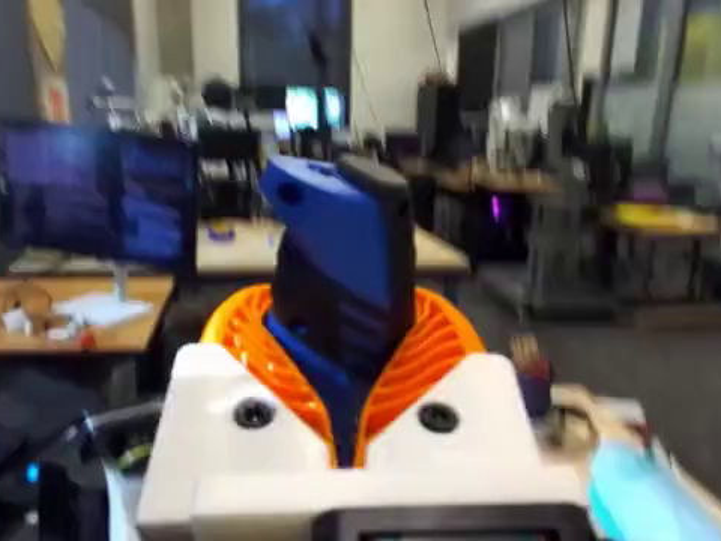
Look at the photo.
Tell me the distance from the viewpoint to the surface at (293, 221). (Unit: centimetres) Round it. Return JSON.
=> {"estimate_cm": 15}
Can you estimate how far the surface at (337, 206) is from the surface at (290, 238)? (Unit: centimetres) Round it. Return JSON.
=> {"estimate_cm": 2}
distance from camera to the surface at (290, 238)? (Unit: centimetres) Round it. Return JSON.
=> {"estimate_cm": 15}
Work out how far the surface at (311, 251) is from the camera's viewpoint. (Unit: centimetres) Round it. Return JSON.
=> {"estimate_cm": 15}
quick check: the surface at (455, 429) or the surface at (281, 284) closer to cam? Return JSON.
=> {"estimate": "surface at (455, 429)"}
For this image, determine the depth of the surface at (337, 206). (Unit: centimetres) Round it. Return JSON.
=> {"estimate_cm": 14}
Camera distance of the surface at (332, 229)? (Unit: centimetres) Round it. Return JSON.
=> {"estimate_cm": 14}
